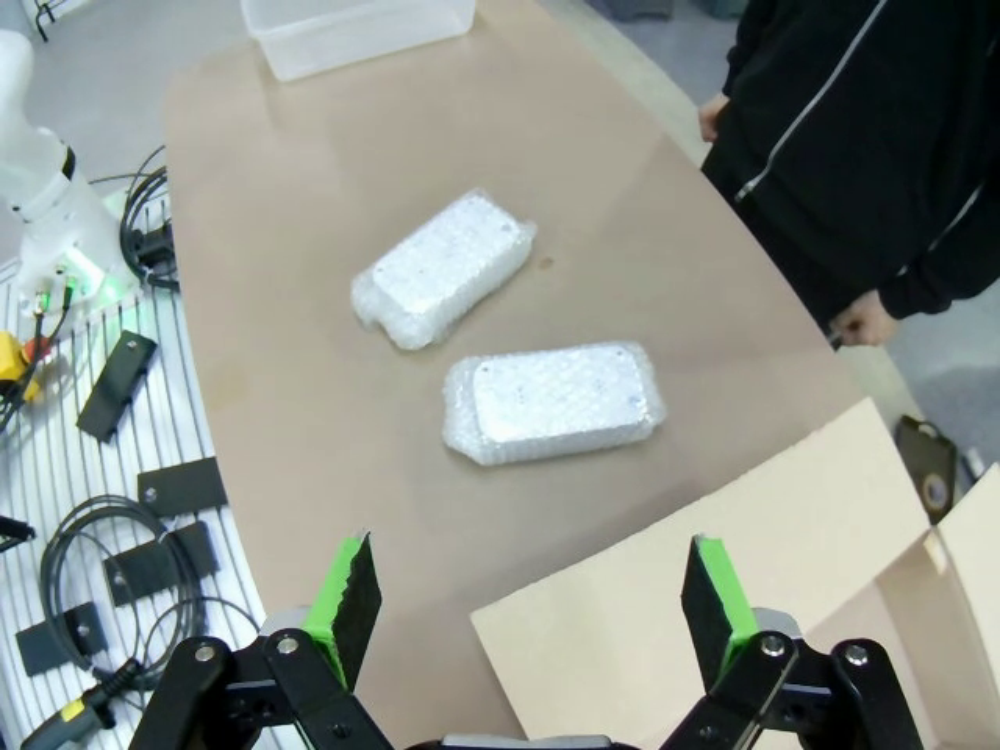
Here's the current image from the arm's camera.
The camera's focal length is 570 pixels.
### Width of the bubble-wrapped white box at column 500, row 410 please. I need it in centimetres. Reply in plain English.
The width across the bubble-wrapped white box at column 500, row 410 works out to 8.2 centimeters.

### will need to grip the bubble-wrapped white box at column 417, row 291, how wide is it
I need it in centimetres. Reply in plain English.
The bubble-wrapped white box at column 417, row 291 is approximately 8.5 centimeters in width.

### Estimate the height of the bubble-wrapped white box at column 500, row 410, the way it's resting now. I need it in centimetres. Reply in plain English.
The bubble-wrapped white box at column 500, row 410 stands 5.4 centimeters high.

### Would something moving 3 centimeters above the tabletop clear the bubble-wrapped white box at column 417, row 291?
No.

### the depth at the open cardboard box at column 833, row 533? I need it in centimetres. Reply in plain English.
From the viewpoint of this photo, the open cardboard box at column 833, row 533 is 34.3 centimeters away.

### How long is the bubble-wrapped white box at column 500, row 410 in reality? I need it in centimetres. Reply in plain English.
The actual length of the bubble-wrapped white box at column 500, row 410 is close to 17.0 centimeters.

